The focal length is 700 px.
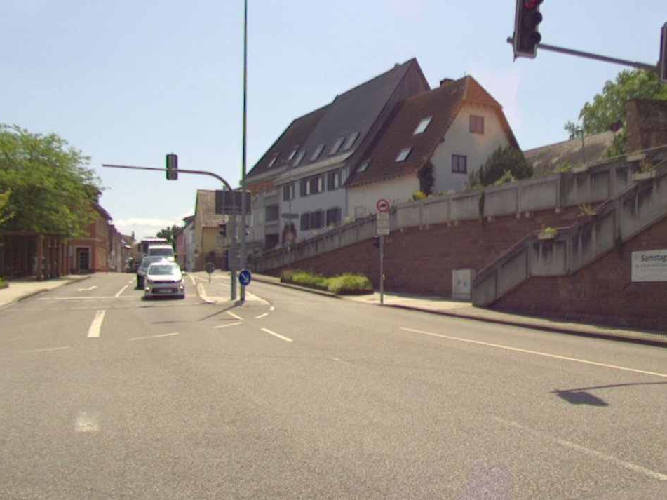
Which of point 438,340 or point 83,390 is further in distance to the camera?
point 438,340

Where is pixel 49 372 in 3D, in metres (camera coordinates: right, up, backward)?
(-4.28, -1.82, -11.12)

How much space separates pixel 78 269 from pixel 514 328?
5728 centimetres

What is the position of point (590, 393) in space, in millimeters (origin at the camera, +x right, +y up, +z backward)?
(3133, -1685, -8177)

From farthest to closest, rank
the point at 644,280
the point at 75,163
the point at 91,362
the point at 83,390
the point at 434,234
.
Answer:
the point at 75,163
the point at 434,234
the point at 644,280
the point at 91,362
the point at 83,390

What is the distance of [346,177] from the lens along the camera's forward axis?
53154mm

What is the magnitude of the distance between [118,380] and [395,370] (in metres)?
3.89

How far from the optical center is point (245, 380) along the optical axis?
9717 mm

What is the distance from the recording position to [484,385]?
8.81 metres

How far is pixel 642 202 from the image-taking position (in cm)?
1776

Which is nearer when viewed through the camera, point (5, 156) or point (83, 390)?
point (83, 390)

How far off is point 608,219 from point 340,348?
970 cm

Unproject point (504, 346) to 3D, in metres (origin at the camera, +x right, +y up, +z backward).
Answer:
(3.61, -1.95, -14.35)

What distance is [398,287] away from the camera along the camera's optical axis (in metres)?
37.0

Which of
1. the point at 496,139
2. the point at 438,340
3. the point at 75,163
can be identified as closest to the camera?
the point at 438,340

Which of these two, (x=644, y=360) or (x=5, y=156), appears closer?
(x=644, y=360)

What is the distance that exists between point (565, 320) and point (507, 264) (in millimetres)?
3411

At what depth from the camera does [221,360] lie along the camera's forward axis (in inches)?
473

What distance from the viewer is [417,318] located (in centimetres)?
2383

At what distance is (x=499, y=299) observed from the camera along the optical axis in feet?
79.6

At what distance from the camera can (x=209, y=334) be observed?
17.0 metres

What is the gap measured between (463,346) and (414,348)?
1.27 m

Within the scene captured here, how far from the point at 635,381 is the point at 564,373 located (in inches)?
41.2
